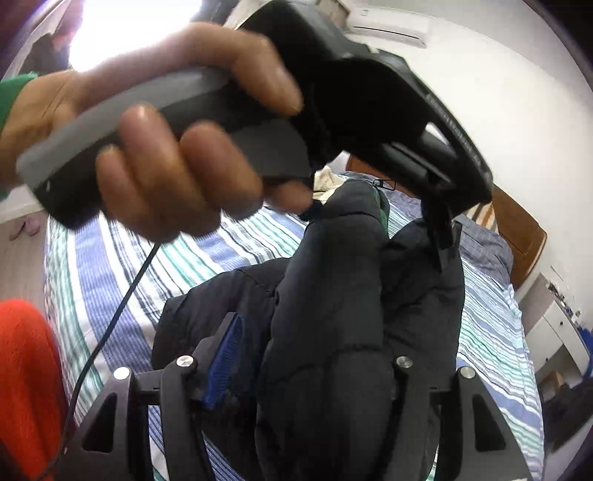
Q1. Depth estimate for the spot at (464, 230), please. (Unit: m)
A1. 1.17 meters

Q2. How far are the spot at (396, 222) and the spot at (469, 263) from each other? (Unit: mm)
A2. 523 millimeters

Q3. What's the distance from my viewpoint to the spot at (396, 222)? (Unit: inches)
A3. 41 inches

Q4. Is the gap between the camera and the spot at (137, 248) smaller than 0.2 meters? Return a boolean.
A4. False

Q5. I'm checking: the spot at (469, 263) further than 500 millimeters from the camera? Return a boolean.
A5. True

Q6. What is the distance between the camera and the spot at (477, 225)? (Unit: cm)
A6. 117 centimeters

